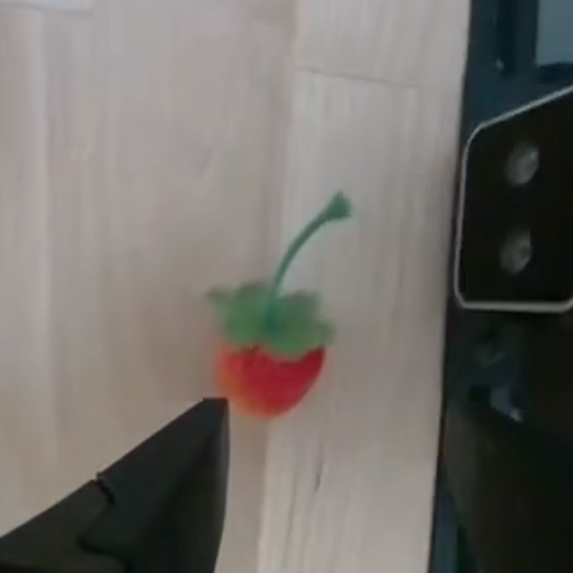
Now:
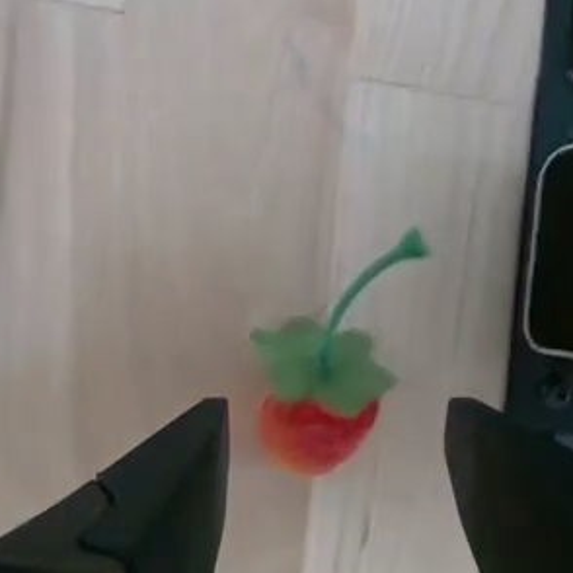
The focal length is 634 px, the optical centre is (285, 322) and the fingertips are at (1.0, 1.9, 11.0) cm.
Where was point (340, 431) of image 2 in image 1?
[289, 376]
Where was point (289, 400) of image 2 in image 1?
[241, 347]
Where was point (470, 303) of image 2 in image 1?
[408, 270]
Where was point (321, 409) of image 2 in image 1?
[269, 354]
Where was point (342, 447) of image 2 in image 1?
[292, 391]
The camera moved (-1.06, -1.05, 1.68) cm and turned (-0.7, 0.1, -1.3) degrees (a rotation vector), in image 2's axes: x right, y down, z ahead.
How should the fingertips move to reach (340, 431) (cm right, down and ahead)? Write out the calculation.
In image 1: (289, 376)
Lens distortion: small
Without the rotation = (289, 376) rotated by (0.7, -0.1, 1.3) degrees = (287, 368)
Disparity in y = 368 - 431 = -63 px
Pixels from centre = 368 - 322 = 46 px
Depth = (focal length × move down - pixels from centre × move ahead) / disparity = (634 × (-1.05) - 46 × 1.68) / (-63) = (-665.7 - 77.28) / (-63) = -742.98 / (-63) = 11.8 cm
Right of the camera = (x - centre x) × depth / focal length = (340 - 285) × 11.8 / 634 = 1.0 cm
Down from the camera = (y - centre y) × depth / focal length = (431 - 322) × 11.8 / 634 = 2.0 cm
From the fingertips = (right, down, depth) - fingertips = (1.0, 2.0, 11.8) - (1.0, 1.9, 11.0) = (0.0, 0.1, 0.8) cm
Between the fingers? maybe
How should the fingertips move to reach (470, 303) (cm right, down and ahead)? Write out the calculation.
In image 1: (408, 270)
Lens distortion: small
Without the rotation = (408, 270) rotated by (0.7, -0.1, 1.3) degrees = (408, 265)
Disparity in x = 408 - 470 = -62 px
Pixels from centre = 408 - 285 = 123 px
Depth = (focal length × move right - pixels from centre × move ahead) / disparity = (634 × (-1.06) - 123 × 1.68) / (-62) = (-672.04 - 206.64) / (-62) = -878.68 / (-62) = 14.2 cm
Right of the camera = (x - centre x) × depth / focal length = (470 - 285) × 14.2 / 634 = 4.1 cm
Down from the camera = (y - centre y) × depth / focal length = (303 - 322) × 14.2 / 634 = -0.4 cm
From the fingertips = (right, down, depth) - fingertips = (4.1, -0.4, 14.2) - (1.0, 1.9, 11.0) = (3.1, -2.3, 3.2) cm
Between the fingers? no
